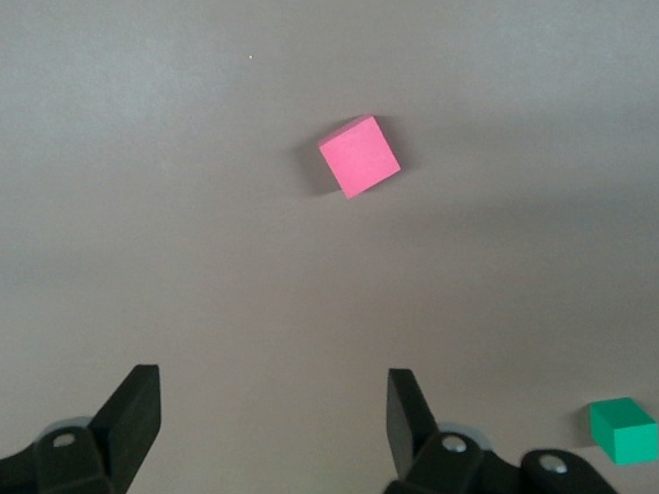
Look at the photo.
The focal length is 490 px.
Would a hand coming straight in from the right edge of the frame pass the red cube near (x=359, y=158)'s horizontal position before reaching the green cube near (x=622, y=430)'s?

no

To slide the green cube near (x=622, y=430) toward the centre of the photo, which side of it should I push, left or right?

right

